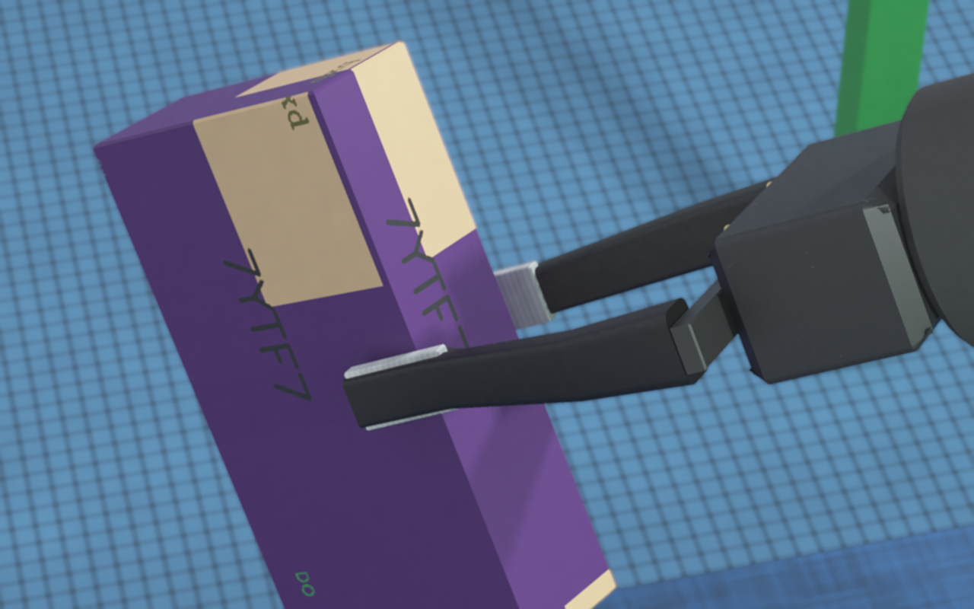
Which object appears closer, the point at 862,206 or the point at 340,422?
the point at 862,206

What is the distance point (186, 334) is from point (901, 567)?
1.132 feet

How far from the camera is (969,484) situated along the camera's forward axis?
229.1 cm

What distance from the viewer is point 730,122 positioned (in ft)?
8.452

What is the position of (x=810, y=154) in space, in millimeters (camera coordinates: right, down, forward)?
(86, -40, 846)

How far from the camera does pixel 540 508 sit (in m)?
0.883

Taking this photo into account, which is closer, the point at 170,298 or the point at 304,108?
the point at 304,108

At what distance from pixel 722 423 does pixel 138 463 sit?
427 mm

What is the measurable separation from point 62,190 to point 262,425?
1.638 m

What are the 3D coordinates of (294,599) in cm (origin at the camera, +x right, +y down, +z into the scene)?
(-5.6, 8.6, 92.4)

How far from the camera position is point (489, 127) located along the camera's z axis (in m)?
2.570

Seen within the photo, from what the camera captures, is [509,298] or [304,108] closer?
[304,108]

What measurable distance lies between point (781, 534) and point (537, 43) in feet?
1.878

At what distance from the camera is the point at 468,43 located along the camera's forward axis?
2647mm

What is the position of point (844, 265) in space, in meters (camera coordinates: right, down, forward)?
(0.088, -0.010, 0.782)

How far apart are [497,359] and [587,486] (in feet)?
4.826

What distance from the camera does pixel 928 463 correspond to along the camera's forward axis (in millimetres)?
2305

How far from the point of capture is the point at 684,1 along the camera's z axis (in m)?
2.689

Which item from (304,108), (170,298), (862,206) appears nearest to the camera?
(862,206)

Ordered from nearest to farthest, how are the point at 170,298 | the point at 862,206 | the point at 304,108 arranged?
the point at 862,206
the point at 304,108
the point at 170,298

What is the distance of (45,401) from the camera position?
7.692ft

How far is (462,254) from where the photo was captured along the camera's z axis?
0.872 metres

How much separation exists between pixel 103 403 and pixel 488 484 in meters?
1.503
